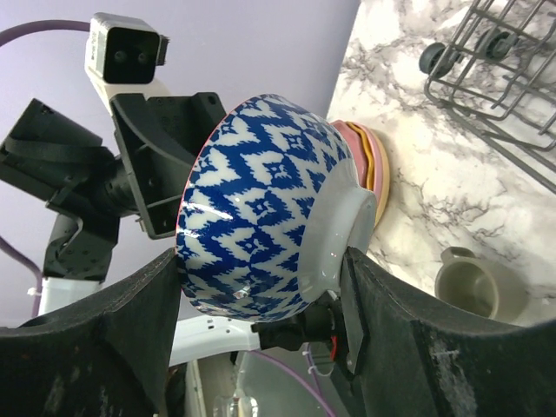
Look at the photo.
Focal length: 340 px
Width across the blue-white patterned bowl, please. 68 millimeters
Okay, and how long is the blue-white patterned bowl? 95 millimeters
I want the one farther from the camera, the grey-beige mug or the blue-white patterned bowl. the grey-beige mug
